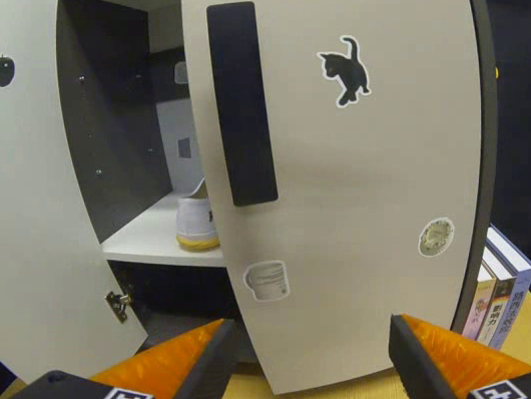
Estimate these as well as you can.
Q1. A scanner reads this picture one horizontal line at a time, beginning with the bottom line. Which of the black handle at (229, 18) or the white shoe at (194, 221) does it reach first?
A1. the white shoe

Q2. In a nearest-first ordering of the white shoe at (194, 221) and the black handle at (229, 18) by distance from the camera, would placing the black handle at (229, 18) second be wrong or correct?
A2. wrong

